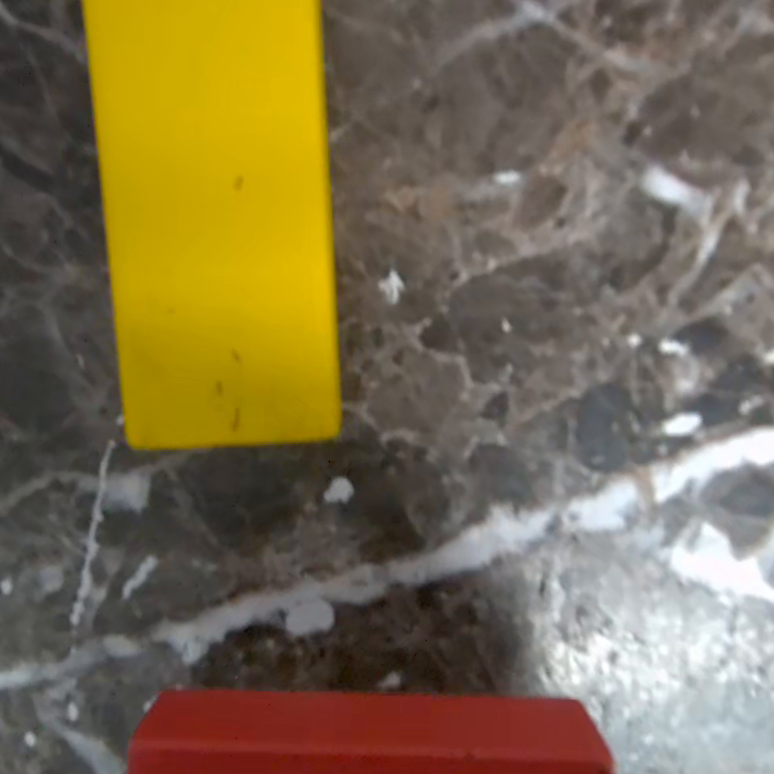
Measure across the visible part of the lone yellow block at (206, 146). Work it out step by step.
Physical span ≈ 2.9 cm
Opposite edges: (98, 153), (326, 140)
Span in pixels = √((326 - 98)² + (153 - 140)²) = 228 px
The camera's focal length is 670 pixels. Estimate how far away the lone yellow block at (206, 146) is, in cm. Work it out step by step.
Distance from the camera = focal length × physical span / span in pixels = 670 × 2.9 / 228 = 8.5 cm
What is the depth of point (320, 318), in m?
0.09
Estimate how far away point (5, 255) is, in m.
0.10
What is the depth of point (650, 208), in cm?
9.9
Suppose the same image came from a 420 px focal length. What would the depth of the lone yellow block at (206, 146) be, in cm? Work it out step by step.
Distance from the camera = focal length × physical span / span in pixels = 420 × 2.9 / 228 = 5.3 cm
